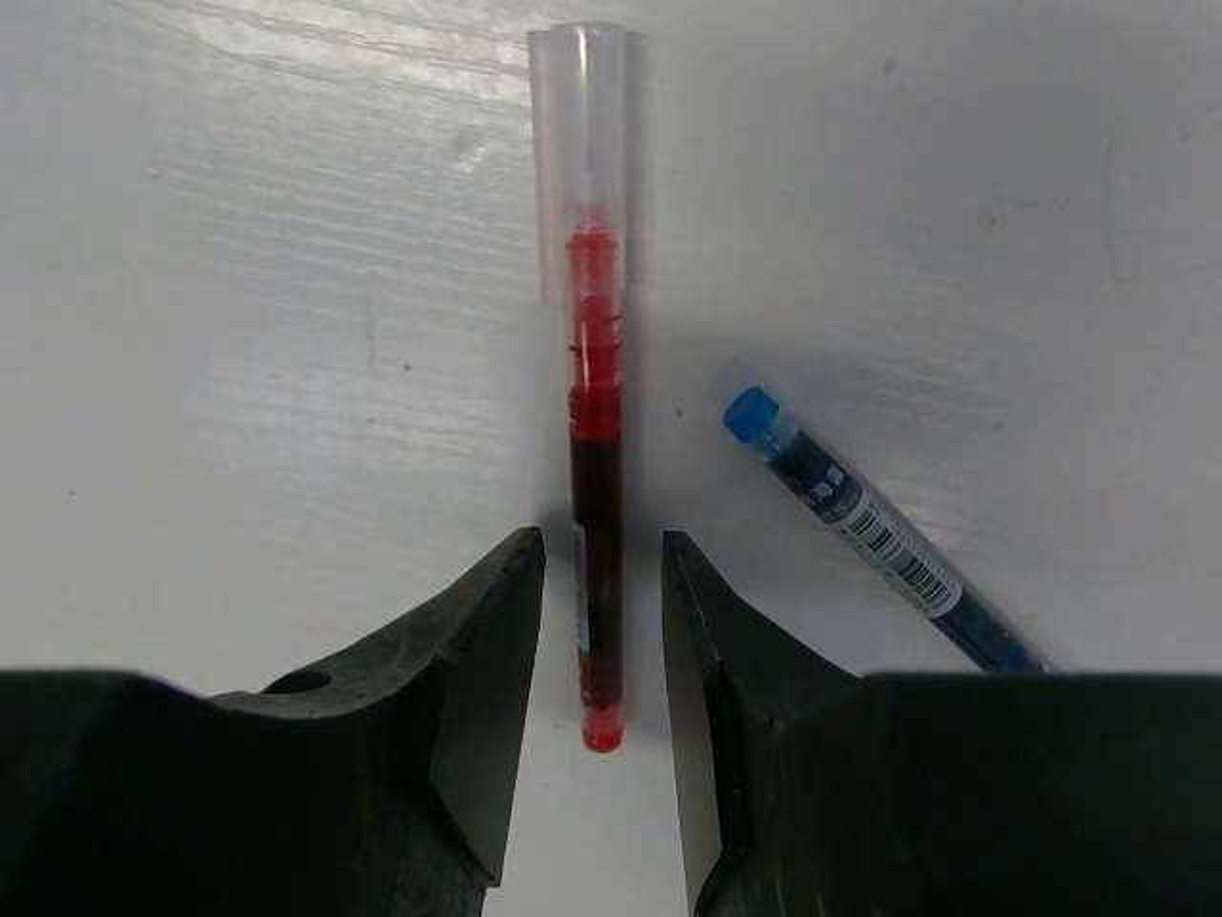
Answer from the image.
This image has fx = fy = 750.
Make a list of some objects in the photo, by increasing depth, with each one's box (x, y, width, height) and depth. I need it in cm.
- red pen: [529, 23, 99, 730], 11.5 cm
- blue pen: [724, 386, 324, 286], 13.9 cm

